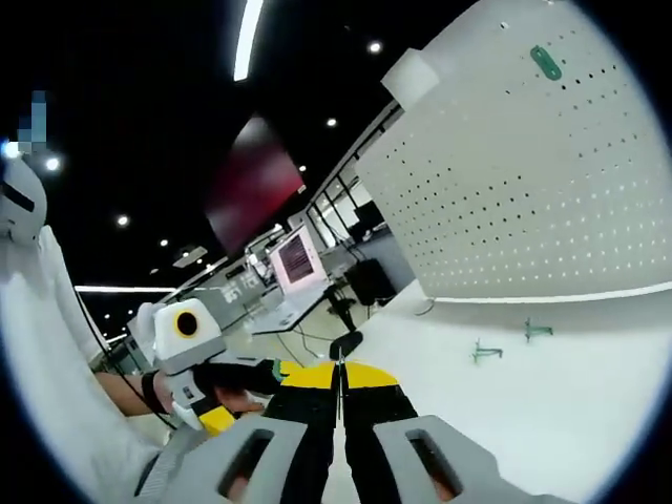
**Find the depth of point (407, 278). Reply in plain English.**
Point (407, 278) appears at a camera distance of 2363 mm.

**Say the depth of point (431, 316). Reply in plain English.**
The range from the camera to point (431, 316) is 447 mm.

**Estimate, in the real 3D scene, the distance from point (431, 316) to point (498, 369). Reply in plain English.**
The vector from point (431, 316) to point (498, 369) has a length of 235 mm.

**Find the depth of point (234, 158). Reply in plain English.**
From the viewpoint of this photo, point (234, 158) is 722 mm away.

